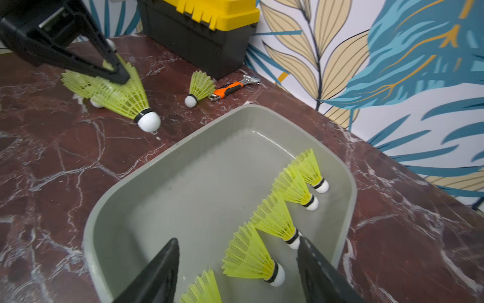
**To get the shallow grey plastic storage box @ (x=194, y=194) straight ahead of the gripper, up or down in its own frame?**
down

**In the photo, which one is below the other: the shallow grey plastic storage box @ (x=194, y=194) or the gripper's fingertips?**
the gripper's fingertips

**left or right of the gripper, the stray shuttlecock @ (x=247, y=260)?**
right

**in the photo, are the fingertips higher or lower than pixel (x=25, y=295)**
higher

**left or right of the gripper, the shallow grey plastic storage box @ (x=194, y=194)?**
left

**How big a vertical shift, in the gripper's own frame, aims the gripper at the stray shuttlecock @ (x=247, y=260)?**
down by 109 mm

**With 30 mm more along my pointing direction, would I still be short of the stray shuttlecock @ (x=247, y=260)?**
yep

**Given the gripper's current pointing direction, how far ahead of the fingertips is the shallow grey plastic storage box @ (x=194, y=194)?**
161 mm

